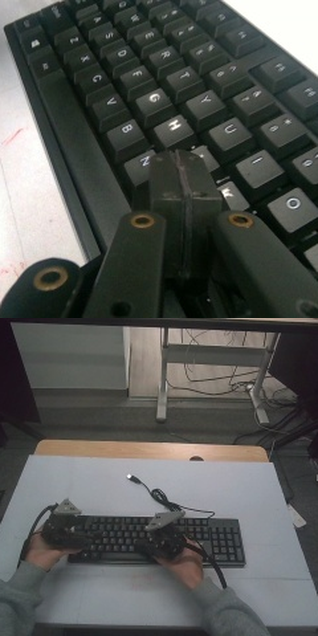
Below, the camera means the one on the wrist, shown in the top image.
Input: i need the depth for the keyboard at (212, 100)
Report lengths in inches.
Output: About 5.2 in from the camera.
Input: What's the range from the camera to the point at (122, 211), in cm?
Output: The depth is 10.8 cm.
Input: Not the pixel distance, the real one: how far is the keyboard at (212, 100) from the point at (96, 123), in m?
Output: They're about 0.055 m apart.
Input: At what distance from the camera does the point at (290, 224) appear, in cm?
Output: It's about 10.0 cm away.
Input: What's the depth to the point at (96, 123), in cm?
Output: Close to 13.6 cm.
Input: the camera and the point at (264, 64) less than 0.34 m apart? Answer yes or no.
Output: Yes
